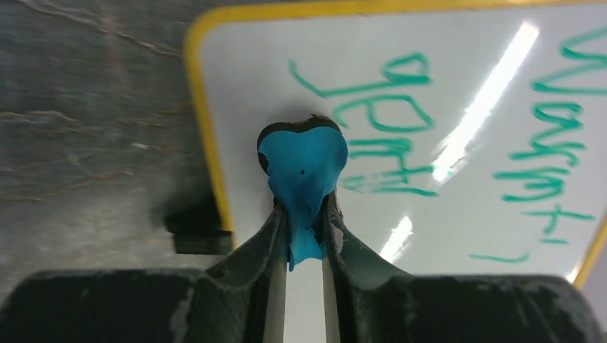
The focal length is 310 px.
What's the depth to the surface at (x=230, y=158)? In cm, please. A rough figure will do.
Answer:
About 16 centimetres.
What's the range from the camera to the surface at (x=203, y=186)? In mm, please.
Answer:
About 182 millimetres from the camera.
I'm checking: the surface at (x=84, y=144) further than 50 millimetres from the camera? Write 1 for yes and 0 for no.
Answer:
1
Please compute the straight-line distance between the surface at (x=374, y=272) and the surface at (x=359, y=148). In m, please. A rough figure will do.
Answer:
About 0.10 metres apart.
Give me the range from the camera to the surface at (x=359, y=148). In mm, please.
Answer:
Depth: 166 millimetres.
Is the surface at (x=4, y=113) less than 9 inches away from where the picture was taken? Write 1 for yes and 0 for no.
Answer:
1
